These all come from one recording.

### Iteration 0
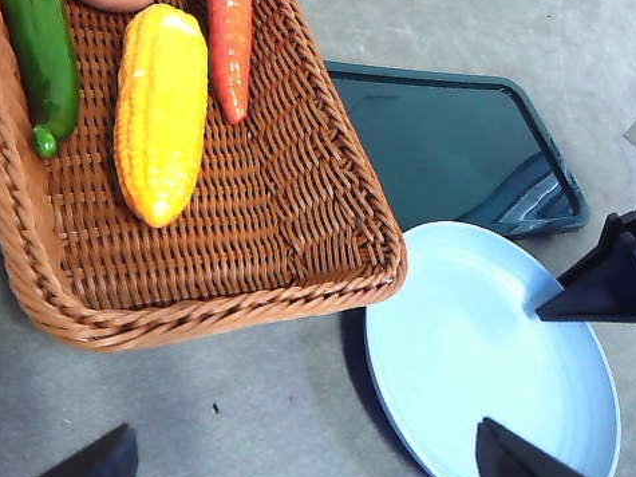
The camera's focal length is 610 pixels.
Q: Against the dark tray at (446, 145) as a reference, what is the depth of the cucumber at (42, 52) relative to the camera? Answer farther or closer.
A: Closer
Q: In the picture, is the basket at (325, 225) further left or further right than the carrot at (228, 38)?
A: Right
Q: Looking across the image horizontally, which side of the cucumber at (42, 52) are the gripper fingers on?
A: Right
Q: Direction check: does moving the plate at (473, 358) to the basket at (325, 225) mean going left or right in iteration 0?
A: Left
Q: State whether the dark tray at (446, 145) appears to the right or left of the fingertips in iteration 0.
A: Right

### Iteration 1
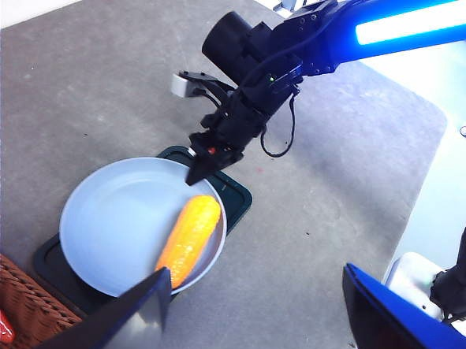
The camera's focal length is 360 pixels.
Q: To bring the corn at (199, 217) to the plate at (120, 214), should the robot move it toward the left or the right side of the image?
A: Left
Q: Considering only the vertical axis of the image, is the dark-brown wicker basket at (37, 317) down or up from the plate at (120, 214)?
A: Down
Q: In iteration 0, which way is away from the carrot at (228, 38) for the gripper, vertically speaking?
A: Down
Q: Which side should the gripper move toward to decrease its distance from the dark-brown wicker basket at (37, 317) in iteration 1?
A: Left
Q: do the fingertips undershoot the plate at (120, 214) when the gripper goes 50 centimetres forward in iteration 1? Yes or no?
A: No
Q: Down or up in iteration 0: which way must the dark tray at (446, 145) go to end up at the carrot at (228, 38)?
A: Up
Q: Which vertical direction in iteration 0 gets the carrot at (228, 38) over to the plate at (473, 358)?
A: Down
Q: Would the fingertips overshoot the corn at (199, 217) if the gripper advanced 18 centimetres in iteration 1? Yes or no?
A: No
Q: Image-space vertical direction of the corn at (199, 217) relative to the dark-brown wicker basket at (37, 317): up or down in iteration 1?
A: Up
